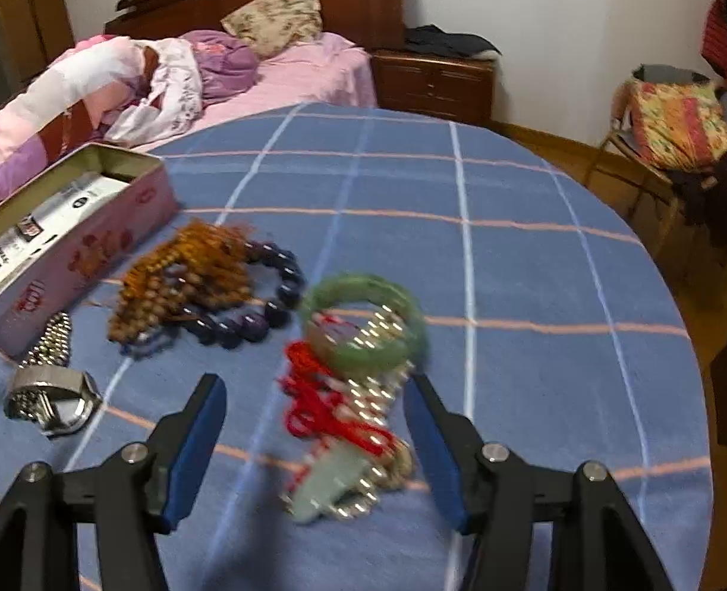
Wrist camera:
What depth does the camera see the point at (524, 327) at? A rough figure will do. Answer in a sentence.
Its depth is about 7 inches.
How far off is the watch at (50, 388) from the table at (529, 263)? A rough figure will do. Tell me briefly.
Roughly 12 inches.
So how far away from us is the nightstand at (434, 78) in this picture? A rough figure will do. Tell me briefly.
Depth: 52 inches.
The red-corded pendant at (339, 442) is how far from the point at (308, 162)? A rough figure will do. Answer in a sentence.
That's roughly 10 inches.
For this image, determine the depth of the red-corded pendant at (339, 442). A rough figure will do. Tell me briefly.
About 5 inches from the camera.
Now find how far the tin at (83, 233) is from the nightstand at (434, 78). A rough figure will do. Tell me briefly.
Just about 59 inches.
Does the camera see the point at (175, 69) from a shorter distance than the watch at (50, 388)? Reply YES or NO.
NO
